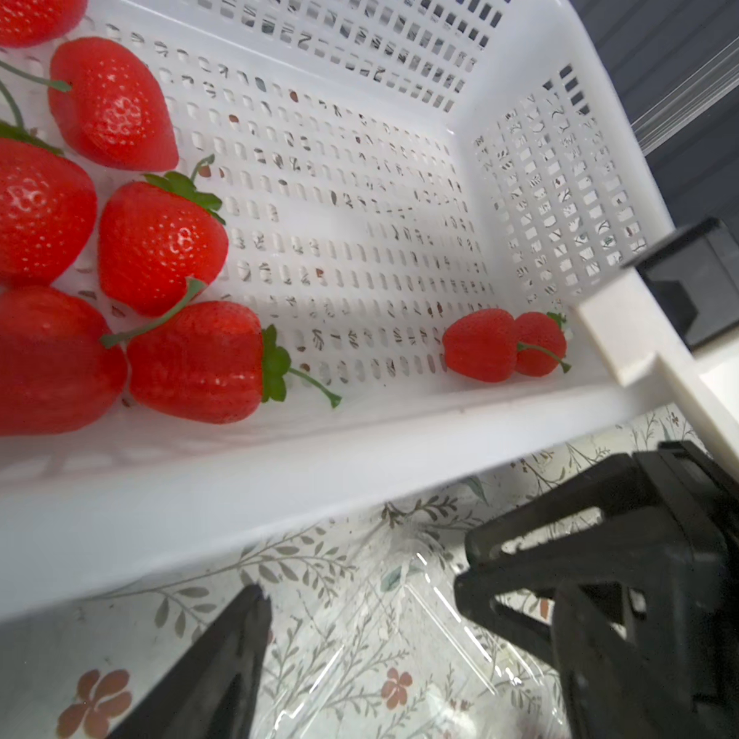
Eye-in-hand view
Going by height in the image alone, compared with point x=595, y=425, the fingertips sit lower.
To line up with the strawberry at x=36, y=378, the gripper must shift left.
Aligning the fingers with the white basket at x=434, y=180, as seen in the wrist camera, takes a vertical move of 6.7 centimeters up.
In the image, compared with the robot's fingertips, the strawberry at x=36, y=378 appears higher.
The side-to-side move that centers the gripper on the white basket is 2.0 centimeters to the right.
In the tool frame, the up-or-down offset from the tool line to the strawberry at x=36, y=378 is 3.7 centimeters up.
